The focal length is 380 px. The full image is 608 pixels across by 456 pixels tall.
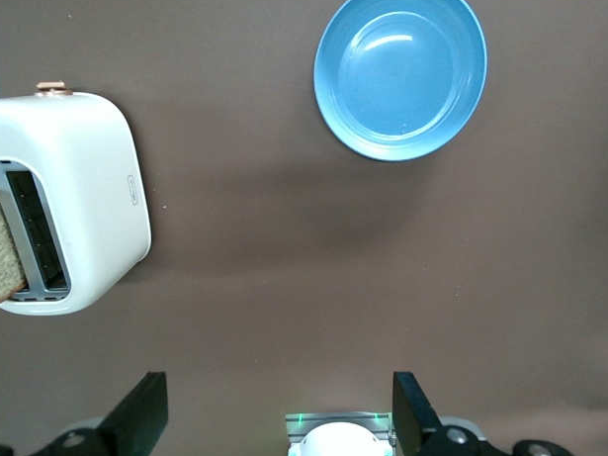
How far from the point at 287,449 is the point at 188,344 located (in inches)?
11.11

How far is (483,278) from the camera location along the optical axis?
56.1 centimetres

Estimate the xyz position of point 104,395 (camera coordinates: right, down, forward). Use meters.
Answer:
(-0.351, 0.294, 0.664)

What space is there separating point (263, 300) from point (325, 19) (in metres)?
0.389

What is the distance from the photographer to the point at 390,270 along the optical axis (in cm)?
56.1

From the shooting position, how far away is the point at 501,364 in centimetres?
61.4

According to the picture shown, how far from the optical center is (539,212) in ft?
1.712

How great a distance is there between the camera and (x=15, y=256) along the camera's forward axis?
0.392 metres

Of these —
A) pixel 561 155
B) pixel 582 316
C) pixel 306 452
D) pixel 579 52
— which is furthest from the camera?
pixel 306 452

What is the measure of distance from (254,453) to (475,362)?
432 millimetres

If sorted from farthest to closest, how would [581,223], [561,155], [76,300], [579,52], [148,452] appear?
[581,223] > [561,155] > [579,52] > [76,300] > [148,452]

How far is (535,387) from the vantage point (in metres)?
0.628

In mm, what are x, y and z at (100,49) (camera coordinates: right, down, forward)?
(-247, -216, 465)

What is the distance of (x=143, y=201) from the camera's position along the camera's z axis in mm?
512

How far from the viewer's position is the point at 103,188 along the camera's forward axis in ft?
1.375

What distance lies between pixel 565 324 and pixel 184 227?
0.598 m

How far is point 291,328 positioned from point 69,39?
48.7 centimetres

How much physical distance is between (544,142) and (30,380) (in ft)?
2.900

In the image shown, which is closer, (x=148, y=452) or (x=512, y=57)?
(x=148, y=452)

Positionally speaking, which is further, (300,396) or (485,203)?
(300,396)

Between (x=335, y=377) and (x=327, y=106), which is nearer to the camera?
(x=327, y=106)

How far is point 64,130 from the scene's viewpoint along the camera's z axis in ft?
1.209

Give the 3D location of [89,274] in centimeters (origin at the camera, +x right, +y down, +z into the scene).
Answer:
(-22.4, 4.9, 39.8)
